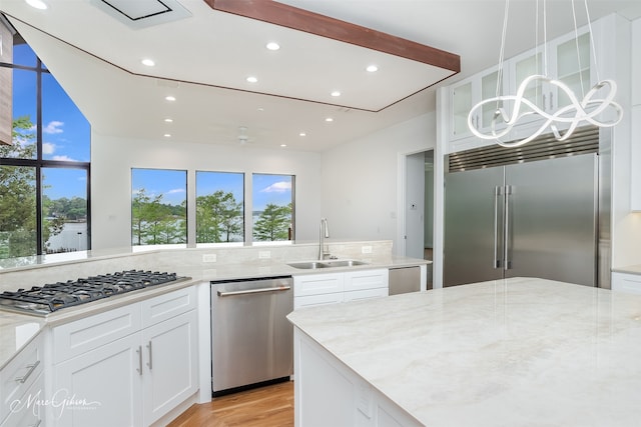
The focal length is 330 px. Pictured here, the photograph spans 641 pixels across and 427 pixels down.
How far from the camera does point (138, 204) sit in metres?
6.52

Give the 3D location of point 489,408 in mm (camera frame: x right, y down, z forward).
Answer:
(350, 405, 690)

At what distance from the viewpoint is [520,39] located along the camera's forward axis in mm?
2625

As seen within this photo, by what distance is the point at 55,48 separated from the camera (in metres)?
2.83

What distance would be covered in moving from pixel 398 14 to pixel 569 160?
1.64m

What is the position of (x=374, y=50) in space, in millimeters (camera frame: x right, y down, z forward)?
(384, -1171, 2385)

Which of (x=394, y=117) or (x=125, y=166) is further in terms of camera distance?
(x=125, y=166)

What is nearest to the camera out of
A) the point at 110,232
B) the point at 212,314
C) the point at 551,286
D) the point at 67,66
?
the point at 551,286

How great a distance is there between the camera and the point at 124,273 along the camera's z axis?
86.0 inches

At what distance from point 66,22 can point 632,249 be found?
4167 mm

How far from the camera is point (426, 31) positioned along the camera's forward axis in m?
2.49

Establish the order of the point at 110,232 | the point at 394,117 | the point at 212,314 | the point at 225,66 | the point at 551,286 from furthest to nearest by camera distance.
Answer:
the point at 110,232, the point at 394,117, the point at 225,66, the point at 212,314, the point at 551,286

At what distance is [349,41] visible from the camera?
226 cm

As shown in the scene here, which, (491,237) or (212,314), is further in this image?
(491,237)

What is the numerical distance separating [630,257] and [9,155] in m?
7.83

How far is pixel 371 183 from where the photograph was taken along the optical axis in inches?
233

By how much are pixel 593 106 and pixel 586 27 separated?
0.60 meters

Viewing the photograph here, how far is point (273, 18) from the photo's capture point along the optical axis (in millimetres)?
2043

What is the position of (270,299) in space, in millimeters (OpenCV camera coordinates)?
(-361, 628, 2424)

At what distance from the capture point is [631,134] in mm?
2393

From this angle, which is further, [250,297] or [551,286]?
[250,297]

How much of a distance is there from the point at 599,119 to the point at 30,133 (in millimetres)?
7356

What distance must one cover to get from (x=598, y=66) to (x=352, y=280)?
2353mm
